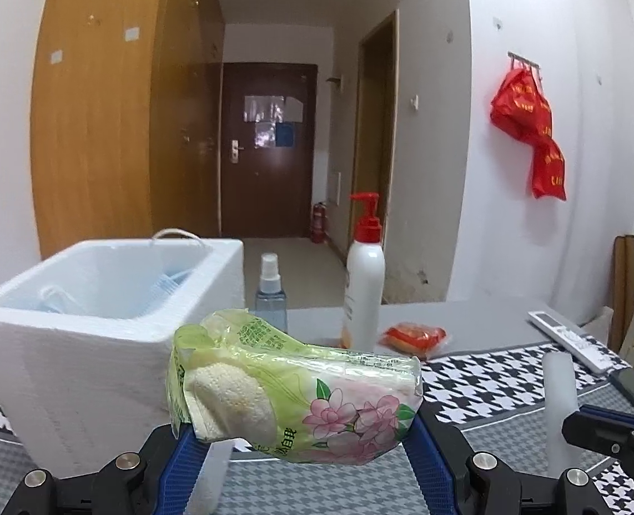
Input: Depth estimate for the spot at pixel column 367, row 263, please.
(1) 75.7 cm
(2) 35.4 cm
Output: 2
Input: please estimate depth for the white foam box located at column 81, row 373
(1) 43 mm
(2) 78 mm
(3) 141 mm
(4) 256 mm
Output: 3
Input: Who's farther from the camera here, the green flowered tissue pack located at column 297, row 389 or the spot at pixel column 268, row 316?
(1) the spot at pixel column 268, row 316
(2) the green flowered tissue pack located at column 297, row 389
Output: 1
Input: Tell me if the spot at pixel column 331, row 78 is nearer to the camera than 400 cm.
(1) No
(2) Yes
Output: 2
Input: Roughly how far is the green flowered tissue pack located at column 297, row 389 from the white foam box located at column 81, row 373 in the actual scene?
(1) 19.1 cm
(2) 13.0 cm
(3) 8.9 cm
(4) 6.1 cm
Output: 2
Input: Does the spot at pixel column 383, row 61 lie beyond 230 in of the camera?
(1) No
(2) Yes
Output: 1
